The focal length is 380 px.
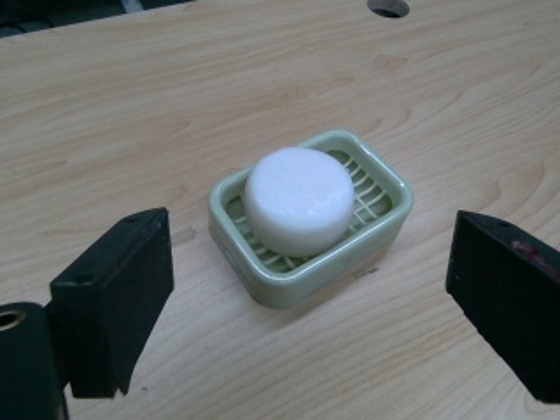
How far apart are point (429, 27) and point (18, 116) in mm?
420

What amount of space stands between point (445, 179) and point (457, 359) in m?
0.139

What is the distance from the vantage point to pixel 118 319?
0.226 ft

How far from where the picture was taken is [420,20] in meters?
0.431

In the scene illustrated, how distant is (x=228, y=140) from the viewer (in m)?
0.305

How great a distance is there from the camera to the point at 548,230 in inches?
11.13

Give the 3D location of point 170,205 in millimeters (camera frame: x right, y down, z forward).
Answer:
(-77, -3, 266)

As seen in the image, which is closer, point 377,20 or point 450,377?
point 450,377

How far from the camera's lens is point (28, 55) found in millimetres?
340

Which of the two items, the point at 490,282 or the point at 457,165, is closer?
the point at 490,282

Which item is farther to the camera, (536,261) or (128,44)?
(128,44)

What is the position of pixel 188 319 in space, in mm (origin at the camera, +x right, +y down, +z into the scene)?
(-55, 65, 225)

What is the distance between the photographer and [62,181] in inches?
10.61

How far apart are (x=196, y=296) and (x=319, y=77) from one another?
0.772 feet

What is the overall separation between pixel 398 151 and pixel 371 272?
0.377 ft

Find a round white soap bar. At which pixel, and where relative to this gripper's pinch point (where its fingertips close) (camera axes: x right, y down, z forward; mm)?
[298,200], offset (2, -12, 101)

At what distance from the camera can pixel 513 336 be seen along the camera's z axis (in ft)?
0.250

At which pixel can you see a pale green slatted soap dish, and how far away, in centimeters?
[387,216], 23.8 centimeters

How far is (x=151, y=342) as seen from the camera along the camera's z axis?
0.708 feet
